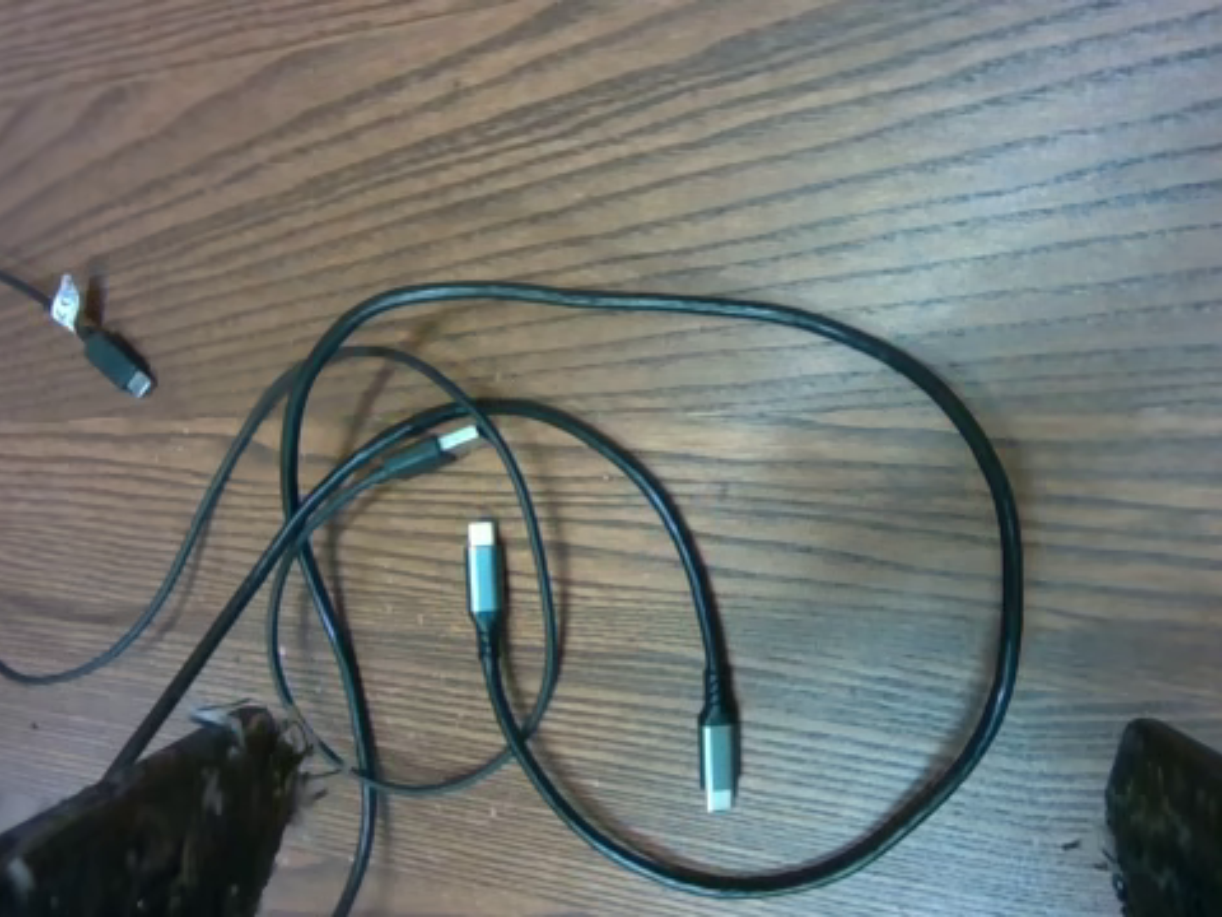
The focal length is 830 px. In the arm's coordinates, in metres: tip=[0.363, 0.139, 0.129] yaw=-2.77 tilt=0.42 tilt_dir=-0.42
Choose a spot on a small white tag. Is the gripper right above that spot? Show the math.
Small white tag: pixel (67, 301)
Where the gripper would land: (866, 521)
Gap right in the picture ≈ -0.288 m
Gap up in the picture ≈ 0.063 m
Picture right, in the arm's axes = (cos(yaw), sin(yaw)) = (cos(-2.77), sin(-2.77)) = (-0.932, -0.363)
Picture up, in the arm's axes = (-sin(yaw), cos(yaw)) = (0.363, -0.932)
Move = gap right × picture right + gap up × picture up = -0.288 × (-0.932, -0.363) + 0.063 × (0.363, -0.932) = (0.291, 0.046) m
New position = tip + move = (0.363, 0.139) + (0.291, 0.046) = (0.654, 0.185) m
Length of the move = √(0.291² + 0.046²) = 0.295 m
Lined up (within 0.02 m)? 0.295 ≥ 0.02, so no
